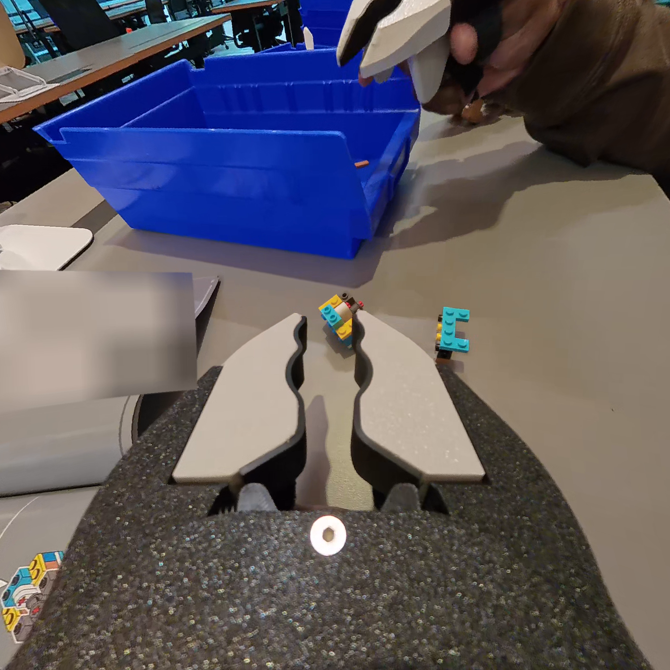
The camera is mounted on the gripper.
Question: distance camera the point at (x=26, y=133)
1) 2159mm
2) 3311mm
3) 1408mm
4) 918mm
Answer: 3

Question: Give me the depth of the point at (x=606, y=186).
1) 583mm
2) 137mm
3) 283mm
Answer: 3

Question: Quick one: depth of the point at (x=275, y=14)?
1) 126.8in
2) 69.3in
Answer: 1

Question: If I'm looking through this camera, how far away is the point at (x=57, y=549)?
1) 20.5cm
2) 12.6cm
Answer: 2

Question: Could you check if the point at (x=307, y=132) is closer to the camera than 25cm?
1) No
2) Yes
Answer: 2

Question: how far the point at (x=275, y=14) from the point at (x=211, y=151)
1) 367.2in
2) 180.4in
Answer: 2

